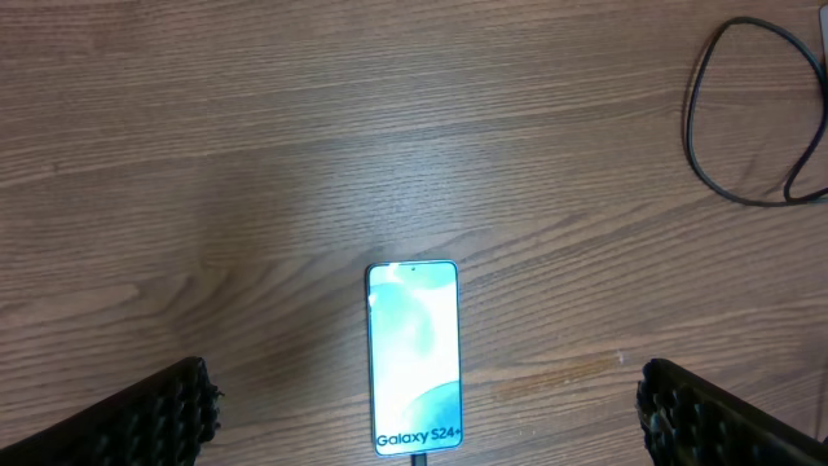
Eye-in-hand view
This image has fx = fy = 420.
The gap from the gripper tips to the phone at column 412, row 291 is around 24.7 centimetres.
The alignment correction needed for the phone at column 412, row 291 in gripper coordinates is 0.2 centimetres left and 12.1 centimetres down.
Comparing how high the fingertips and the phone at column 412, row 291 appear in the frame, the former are lower.
